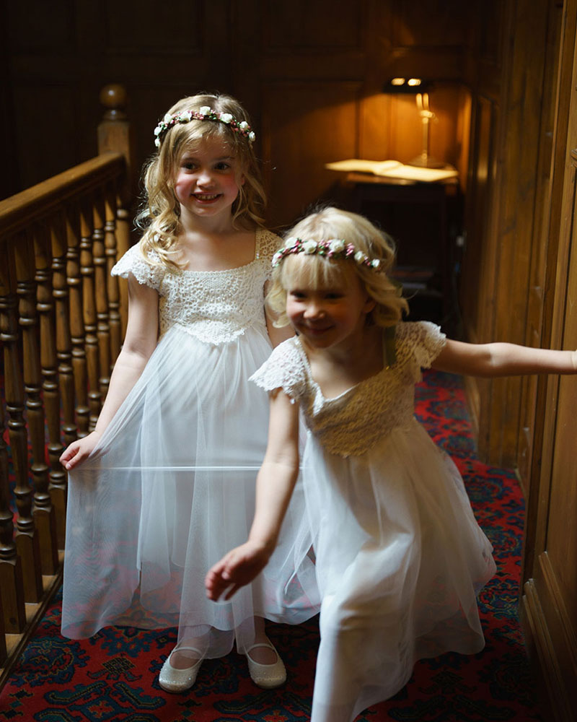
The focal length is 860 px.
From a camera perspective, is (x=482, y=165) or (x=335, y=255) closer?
(x=335, y=255)

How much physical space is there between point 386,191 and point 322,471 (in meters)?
2.92

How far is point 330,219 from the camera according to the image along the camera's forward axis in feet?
5.04

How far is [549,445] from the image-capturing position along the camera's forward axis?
76.5 inches

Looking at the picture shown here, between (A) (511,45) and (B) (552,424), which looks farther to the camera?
(A) (511,45)

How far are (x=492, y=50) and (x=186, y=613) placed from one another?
8.22 ft

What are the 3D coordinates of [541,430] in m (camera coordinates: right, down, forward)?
(0.60, 0.17, 2.05)

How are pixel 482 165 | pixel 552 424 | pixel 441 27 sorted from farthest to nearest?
pixel 441 27 > pixel 482 165 > pixel 552 424

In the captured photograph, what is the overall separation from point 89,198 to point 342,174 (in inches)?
90.6

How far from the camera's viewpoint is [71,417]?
256cm

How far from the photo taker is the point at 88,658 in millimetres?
2096

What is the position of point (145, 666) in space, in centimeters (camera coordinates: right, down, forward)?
(-34, 73, 206)

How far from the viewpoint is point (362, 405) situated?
160 cm

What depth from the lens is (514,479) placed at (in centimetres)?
302

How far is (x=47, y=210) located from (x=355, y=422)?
3.70ft

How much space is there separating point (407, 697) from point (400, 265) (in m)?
3.13

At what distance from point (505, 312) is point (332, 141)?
2.17 metres

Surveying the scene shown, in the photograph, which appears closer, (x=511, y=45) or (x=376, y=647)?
(x=376, y=647)

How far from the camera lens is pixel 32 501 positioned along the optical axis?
7.58 feet

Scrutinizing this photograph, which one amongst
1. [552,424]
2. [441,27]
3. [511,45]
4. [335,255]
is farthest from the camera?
[441,27]

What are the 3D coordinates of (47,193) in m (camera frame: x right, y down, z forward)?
(-0.63, -0.43, 2.23)

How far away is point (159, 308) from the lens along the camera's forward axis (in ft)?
6.72

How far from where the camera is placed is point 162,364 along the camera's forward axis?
199cm
